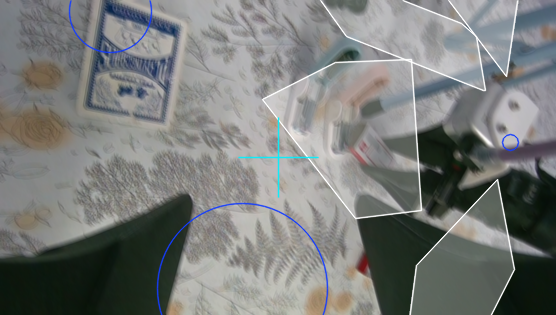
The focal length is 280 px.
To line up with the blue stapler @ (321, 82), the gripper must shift right.
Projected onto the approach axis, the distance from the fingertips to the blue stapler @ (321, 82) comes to 163 mm.
